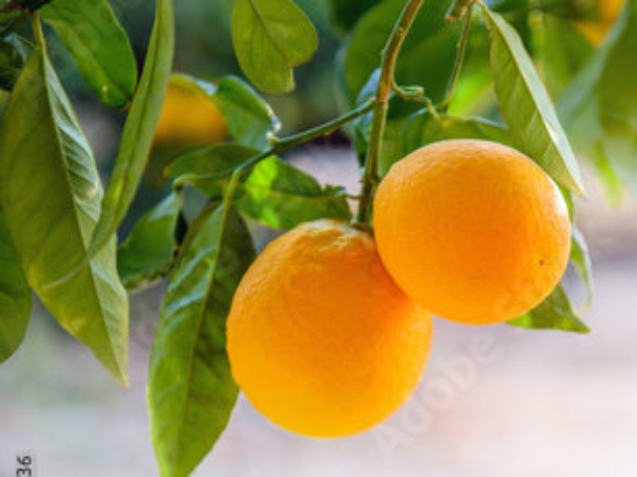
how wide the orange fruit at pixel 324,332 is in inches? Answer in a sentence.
The orange fruit at pixel 324,332 is roughly 2.8 inches across.

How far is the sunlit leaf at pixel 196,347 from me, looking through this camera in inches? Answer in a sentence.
From the viewpoint of this photo, the sunlit leaf at pixel 196,347 is 20.5 inches away.

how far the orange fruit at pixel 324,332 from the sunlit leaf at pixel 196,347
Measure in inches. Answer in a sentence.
Taking depth into account, the orange fruit at pixel 324,332 and the sunlit leaf at pixel 196,347 are 2.0 inches apart.

